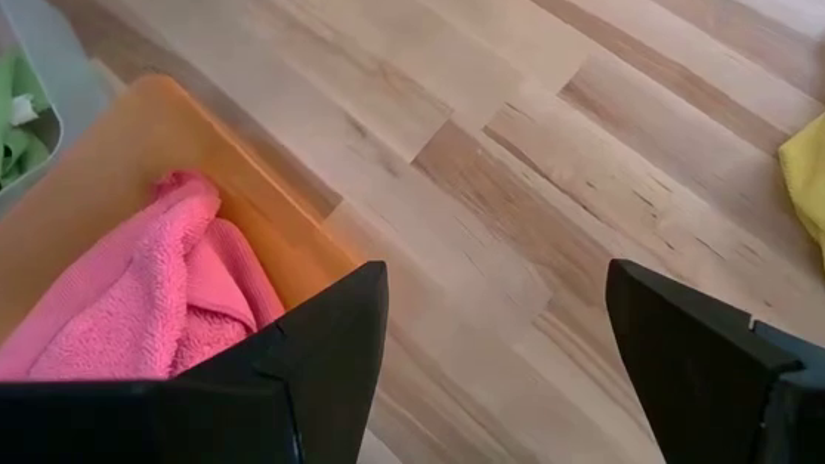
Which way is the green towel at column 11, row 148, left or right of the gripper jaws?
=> Left
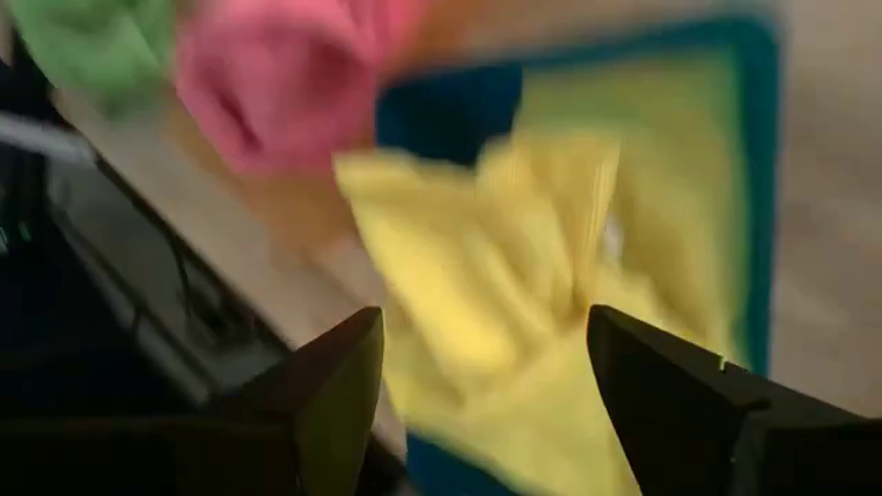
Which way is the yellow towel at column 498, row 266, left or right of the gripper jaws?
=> Right
